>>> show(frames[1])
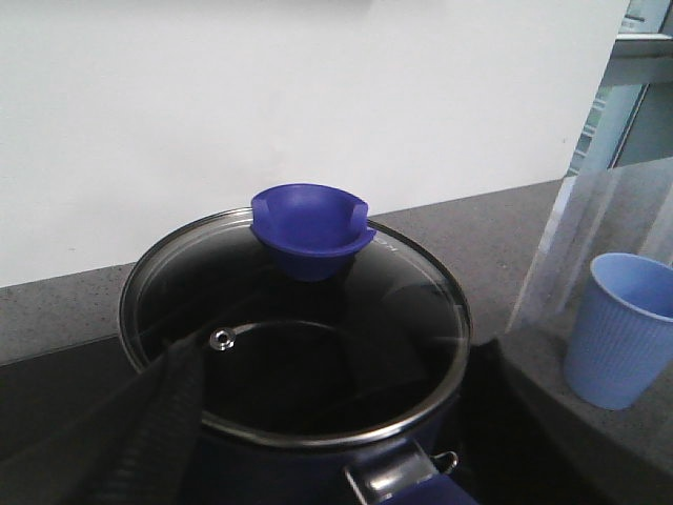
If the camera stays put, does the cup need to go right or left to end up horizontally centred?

Left

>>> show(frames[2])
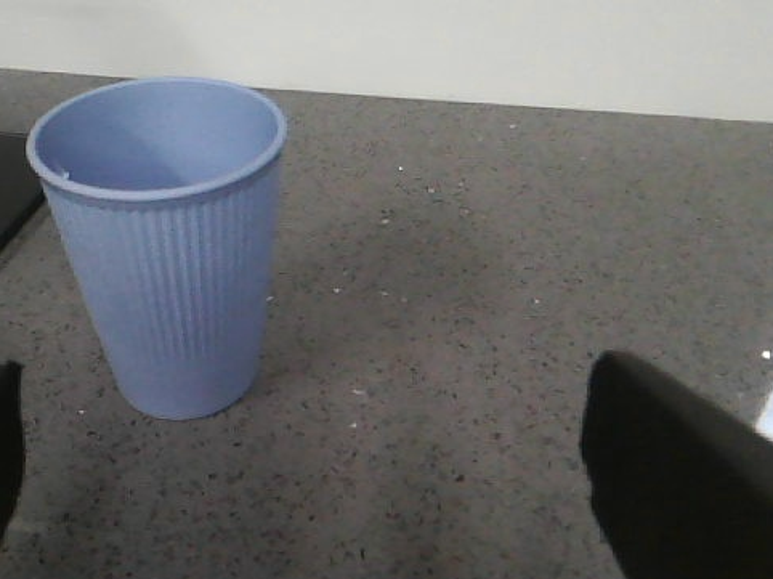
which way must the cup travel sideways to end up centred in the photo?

Right

